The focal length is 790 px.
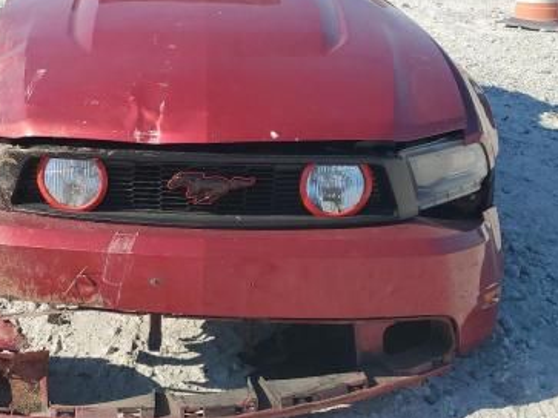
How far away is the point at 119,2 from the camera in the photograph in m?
2.77

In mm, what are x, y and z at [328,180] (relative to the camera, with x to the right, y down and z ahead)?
(133, -79, 2193)

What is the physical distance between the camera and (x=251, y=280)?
2.11 meters

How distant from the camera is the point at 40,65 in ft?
7.57

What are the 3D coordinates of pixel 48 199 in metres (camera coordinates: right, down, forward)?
(-0.65, -0.03, 2.18)

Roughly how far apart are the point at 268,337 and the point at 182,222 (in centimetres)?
75

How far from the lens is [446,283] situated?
7.38 feet

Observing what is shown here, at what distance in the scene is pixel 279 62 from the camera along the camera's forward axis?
236 cm

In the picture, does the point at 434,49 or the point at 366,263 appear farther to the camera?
the point at 434,49

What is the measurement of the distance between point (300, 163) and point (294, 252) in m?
0.25

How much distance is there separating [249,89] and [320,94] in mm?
200

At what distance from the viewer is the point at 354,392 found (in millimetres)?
2258

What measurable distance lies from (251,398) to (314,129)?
2.44 ft

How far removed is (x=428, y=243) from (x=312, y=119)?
1.50 ft

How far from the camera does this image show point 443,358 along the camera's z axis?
237cm

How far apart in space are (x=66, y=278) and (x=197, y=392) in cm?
51

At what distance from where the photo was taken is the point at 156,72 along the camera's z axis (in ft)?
7.40

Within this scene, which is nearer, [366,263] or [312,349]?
[366,263]

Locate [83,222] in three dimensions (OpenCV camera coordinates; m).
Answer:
(-0.54, 0.04, 2.15)

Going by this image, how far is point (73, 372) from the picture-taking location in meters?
2.58
